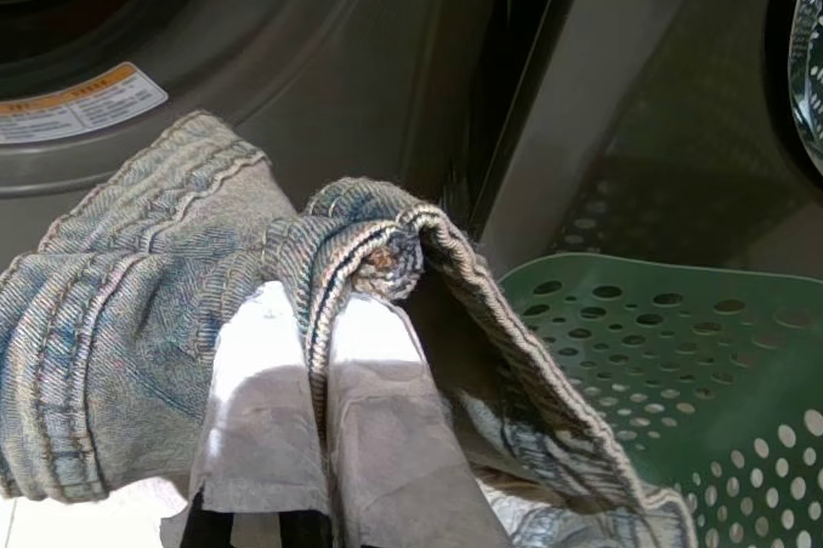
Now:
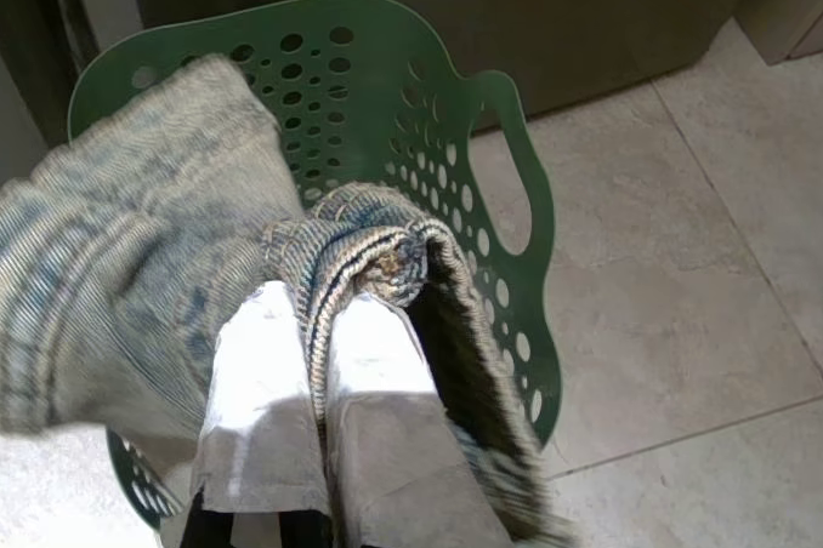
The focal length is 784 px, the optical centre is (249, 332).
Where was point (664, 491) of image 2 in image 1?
out of view
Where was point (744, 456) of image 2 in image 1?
out of view
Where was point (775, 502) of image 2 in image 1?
out of view
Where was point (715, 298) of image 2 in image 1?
out of view
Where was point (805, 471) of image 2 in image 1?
out of view
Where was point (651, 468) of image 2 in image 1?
out of view
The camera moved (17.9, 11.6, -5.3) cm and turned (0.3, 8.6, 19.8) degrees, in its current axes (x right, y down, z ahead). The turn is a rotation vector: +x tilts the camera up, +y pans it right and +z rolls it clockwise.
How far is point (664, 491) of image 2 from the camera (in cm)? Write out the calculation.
Same point in image 1: out of view, so can't triangulate
Depth ~ 71.7 cm
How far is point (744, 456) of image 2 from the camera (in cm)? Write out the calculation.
Same point in image 1: out of view, so can't triangulate
Depth ~ 72.5 cm
